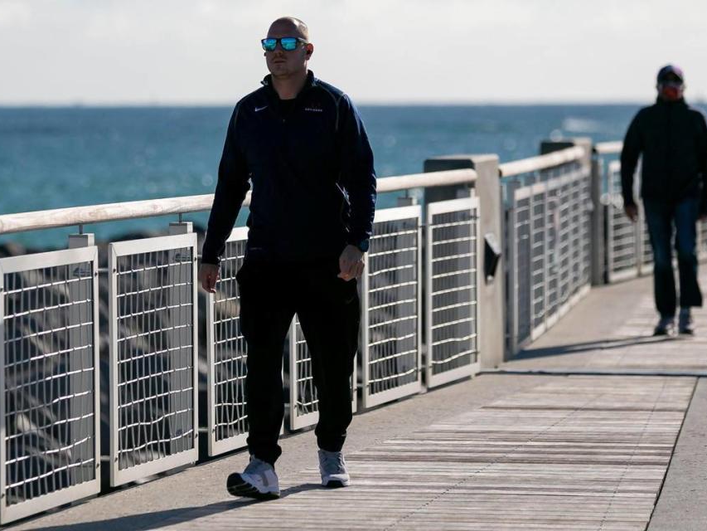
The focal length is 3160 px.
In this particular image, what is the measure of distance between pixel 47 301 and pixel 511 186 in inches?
340

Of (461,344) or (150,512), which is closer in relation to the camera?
(150,512)

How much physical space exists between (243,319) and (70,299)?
68cm

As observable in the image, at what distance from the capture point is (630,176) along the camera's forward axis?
73.6ft

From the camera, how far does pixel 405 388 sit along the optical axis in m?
17.5

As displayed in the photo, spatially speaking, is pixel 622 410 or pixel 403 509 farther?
pixel 622 410

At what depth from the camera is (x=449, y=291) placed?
18617 mm

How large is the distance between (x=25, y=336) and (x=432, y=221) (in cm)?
629

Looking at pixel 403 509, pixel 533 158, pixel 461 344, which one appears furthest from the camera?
pixel 533 158

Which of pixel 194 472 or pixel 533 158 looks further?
pixel 533 158

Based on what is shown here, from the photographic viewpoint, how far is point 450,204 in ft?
59.9

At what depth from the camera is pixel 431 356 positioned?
718 inches

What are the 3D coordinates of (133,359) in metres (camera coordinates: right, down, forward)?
(-0.93, 0.40, 13.31)

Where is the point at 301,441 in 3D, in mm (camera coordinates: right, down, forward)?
(-252, 849, 15205)

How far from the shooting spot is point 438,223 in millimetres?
18259

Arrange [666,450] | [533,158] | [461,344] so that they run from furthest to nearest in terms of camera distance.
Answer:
[533,158]
[461,344]
[666,450]

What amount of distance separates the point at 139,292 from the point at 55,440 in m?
0.70

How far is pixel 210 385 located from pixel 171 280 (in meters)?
0.84

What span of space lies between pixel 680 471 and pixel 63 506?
2.79 metres

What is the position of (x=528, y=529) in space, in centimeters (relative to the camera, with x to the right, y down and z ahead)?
(63, 94, 1129)

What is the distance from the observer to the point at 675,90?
21.9 metres

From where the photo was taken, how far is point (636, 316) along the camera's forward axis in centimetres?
2529

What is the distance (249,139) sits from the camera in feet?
39.6
